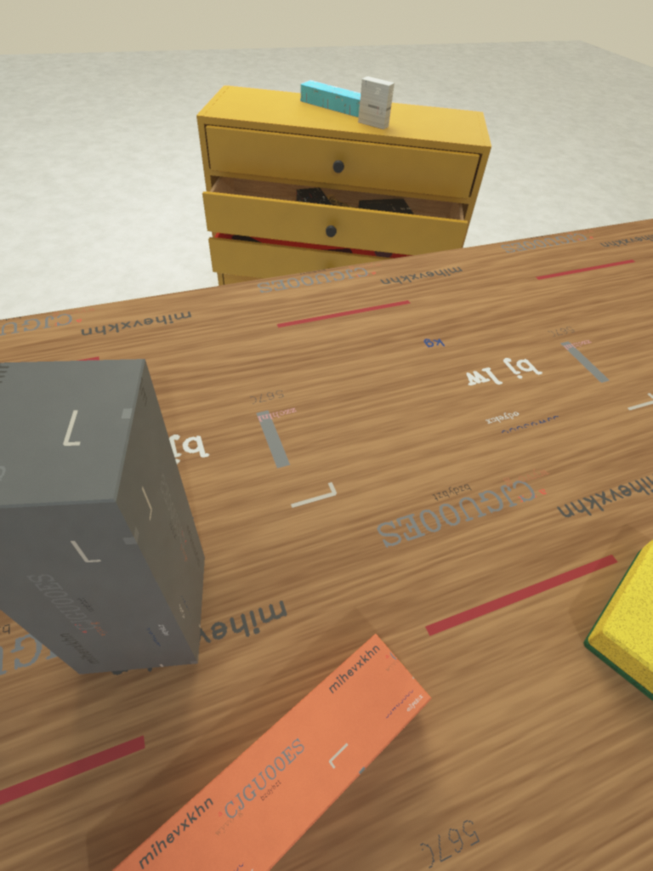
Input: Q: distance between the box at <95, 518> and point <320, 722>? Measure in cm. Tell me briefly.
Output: My estimate is 17.2 cm.
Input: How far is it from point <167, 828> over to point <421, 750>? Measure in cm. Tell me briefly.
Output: Around 14.2 cm.
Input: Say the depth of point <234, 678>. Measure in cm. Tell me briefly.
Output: Looks like 30.5 cm.
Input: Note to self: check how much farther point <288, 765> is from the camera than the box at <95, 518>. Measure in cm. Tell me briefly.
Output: 7.6 cm, approximately.
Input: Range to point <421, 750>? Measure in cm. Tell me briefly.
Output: About 28.5 cm.
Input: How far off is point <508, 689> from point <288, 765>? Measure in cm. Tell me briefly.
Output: That's roughly 14.9 cm.
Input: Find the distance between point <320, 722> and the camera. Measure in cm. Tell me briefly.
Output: About 26.0 cm.
